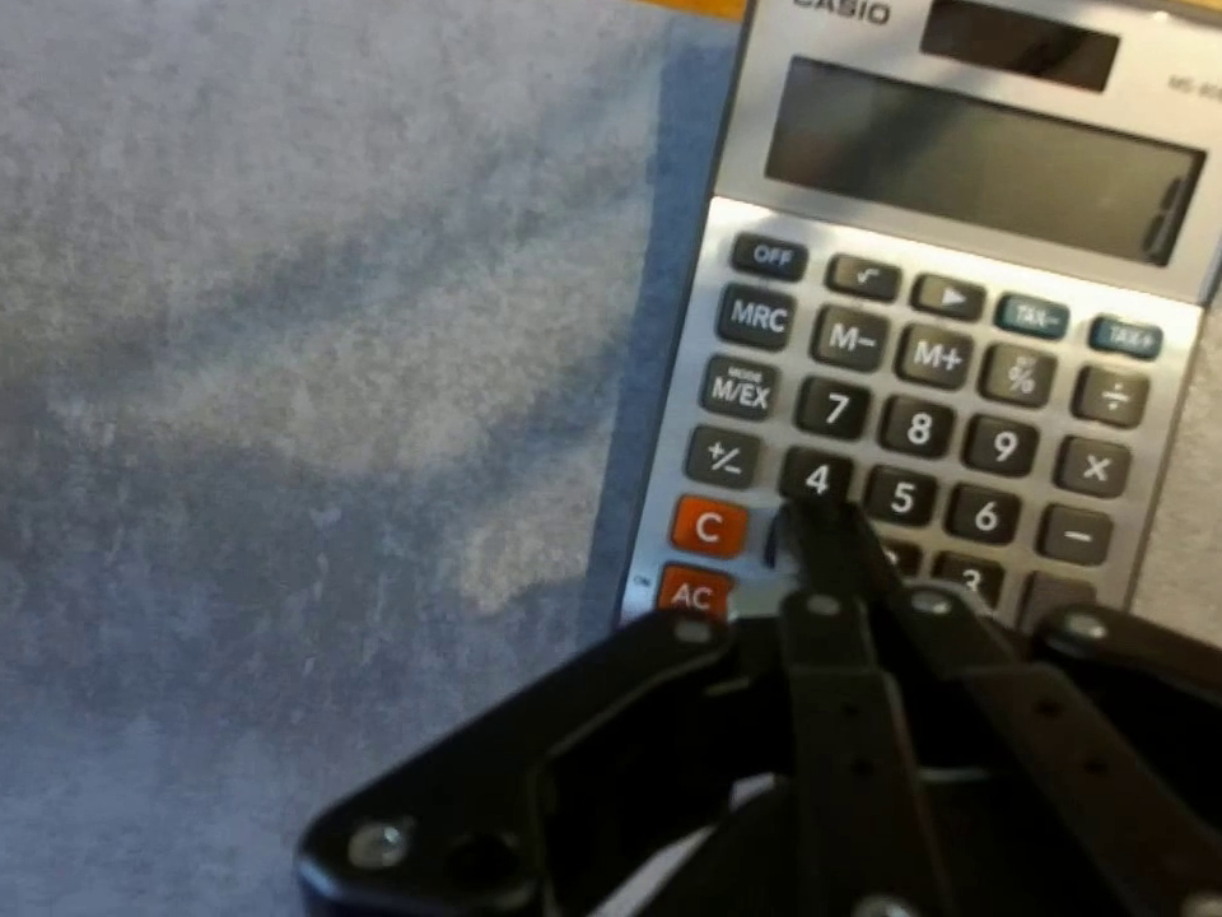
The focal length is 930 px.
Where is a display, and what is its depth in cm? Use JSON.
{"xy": [915, 148], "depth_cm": 18.2}
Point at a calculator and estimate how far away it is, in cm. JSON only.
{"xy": [988, 161], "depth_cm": 18.2}
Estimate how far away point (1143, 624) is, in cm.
12.1
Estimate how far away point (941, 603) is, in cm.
12.7
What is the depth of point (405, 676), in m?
0.200
